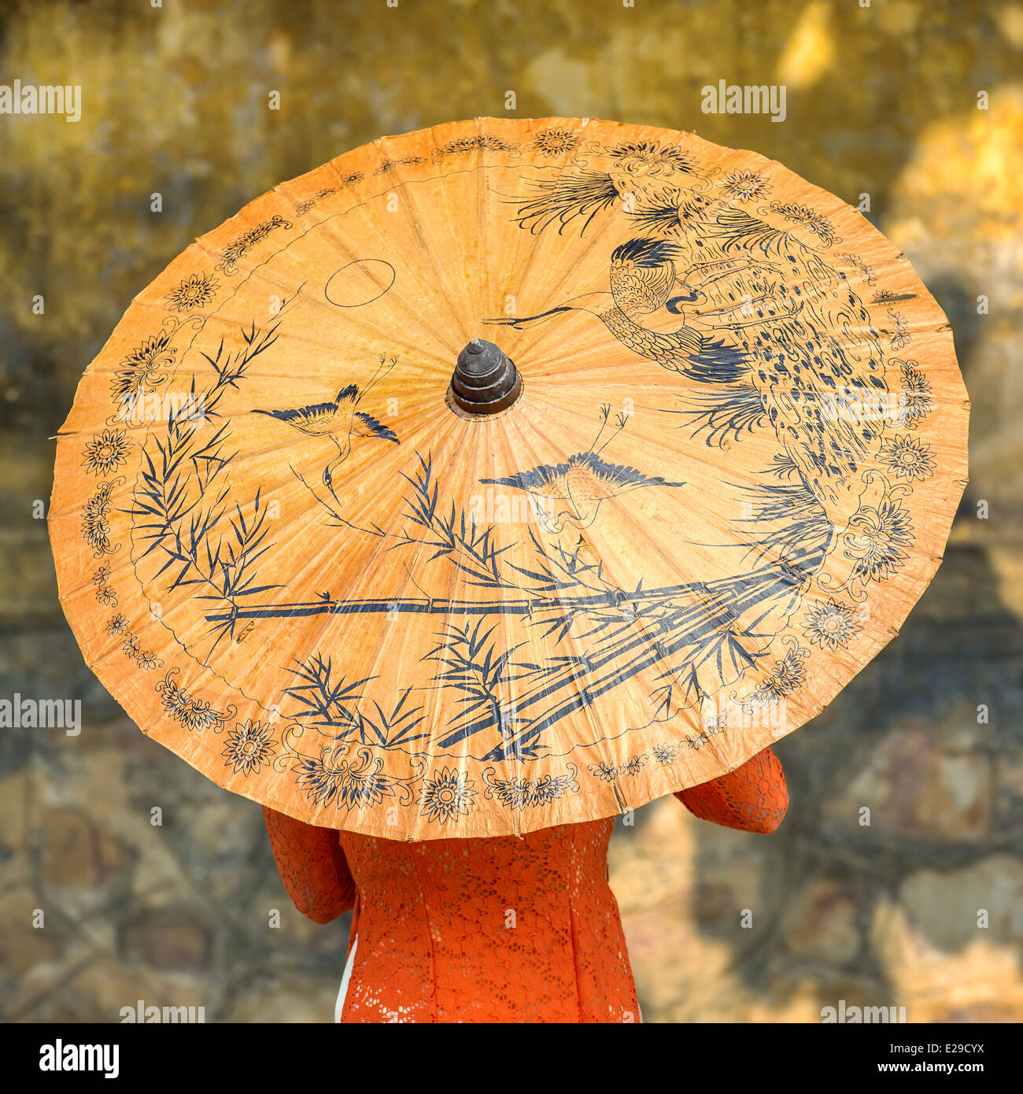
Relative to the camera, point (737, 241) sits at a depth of 155 cm.
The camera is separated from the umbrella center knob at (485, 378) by 139 cm.
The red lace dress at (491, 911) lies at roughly 154 cm from the camera.
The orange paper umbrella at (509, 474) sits 140 cm from the camera.
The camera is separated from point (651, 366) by 147 cm.
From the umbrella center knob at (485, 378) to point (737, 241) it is 33 cm.
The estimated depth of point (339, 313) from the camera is 156 cm.
